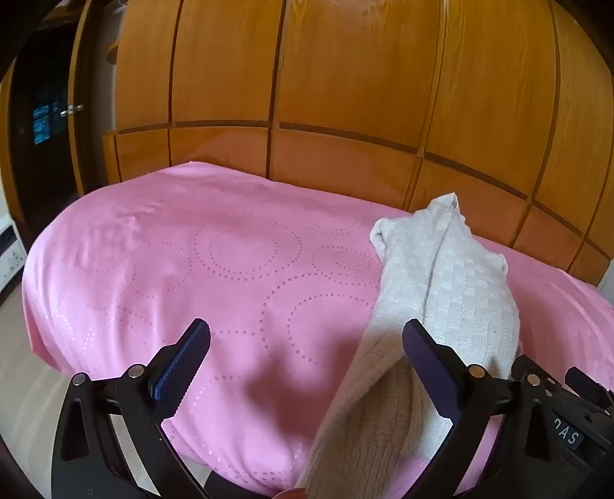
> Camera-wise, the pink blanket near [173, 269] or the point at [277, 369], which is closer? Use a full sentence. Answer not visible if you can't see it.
For the pink blanket near [173, 269] versus the point at [277, 369], closer to the camera is the point at [277, 369].
